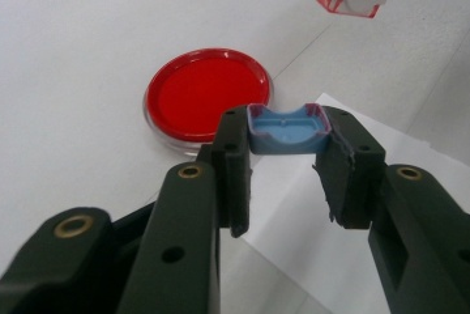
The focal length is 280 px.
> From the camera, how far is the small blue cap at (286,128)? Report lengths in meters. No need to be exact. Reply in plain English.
In this image, the depth of the small blue cap at (286,128) is roughly 0.08 meters.
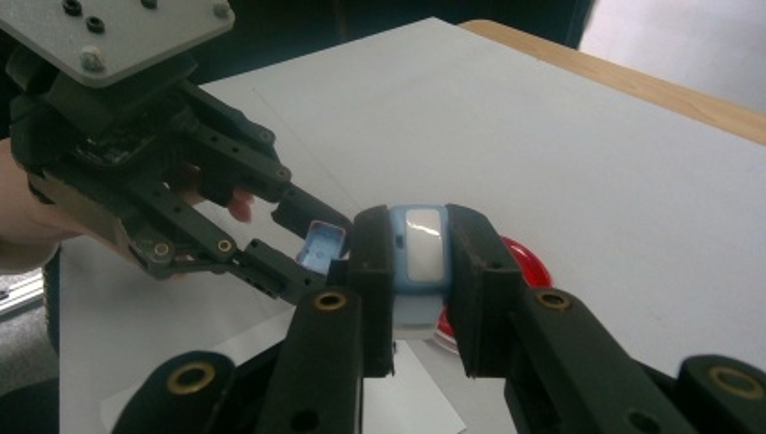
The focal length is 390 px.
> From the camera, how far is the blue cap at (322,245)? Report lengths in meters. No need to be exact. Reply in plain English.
In this image, the depth of the blue cap at (322,245) is roughly 0.18 meters.
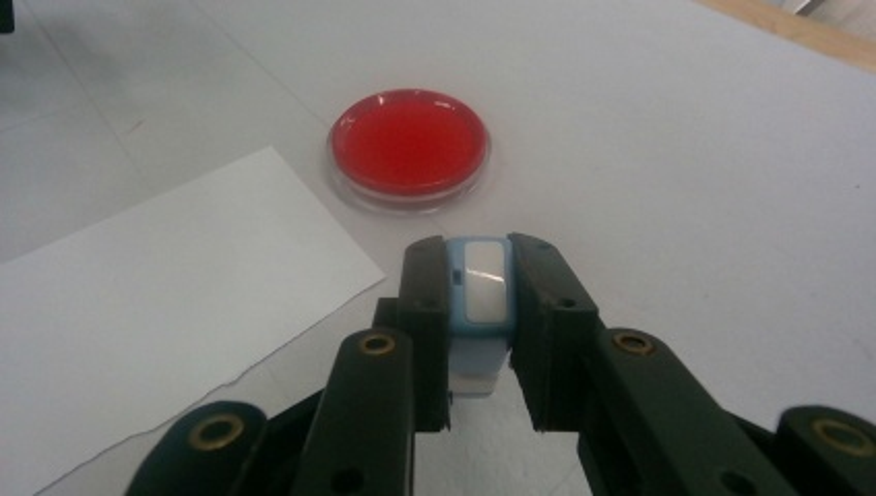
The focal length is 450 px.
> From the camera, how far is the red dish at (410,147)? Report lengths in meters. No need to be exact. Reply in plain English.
In this image, the depth of the red dish at (410,147) is roughly 0.22 meters.
